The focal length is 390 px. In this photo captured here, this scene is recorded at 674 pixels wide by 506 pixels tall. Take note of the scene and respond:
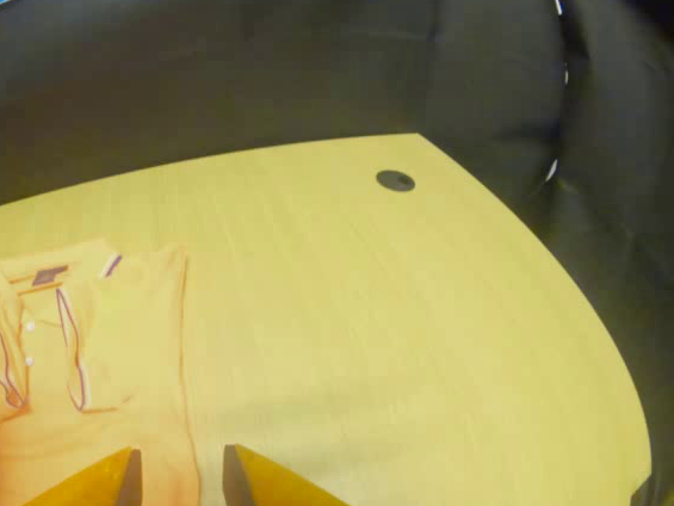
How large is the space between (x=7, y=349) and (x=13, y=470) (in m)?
0.128

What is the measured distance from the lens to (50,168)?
0.433 meters

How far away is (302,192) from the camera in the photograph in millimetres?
501

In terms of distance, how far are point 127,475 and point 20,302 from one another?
12.25 inches

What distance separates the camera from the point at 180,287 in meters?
0.341

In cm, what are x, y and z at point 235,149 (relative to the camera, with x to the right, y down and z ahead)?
(-14.6, -18.3, 56.1)

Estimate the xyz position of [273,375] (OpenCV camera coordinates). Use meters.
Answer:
(-0.045, 0.107, 0.281)

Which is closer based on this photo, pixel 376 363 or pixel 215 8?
pixel 376 363

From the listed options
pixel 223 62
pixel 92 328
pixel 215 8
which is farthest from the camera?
pixel 223 62

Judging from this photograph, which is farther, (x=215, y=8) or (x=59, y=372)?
(x=215, y=8)

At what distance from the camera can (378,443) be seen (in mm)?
246

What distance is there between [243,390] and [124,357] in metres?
0.103

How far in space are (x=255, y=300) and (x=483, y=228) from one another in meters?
0.320

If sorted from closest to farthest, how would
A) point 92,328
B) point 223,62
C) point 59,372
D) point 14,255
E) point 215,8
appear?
point 59,372
point 92,328
point 14,255
point 215,8
point 223,62

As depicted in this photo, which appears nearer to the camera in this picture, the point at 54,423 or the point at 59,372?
the point at 54,423

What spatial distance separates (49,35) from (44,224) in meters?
0.303

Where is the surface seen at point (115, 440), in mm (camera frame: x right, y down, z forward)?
(-144, 152, 204)

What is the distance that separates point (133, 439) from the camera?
20.8 cm

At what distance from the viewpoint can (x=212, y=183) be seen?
50.3cm

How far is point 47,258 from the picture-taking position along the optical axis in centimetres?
34.6

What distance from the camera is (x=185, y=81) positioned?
0.446 metres

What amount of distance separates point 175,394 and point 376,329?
18.0 cm

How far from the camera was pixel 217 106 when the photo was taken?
0.496 meters
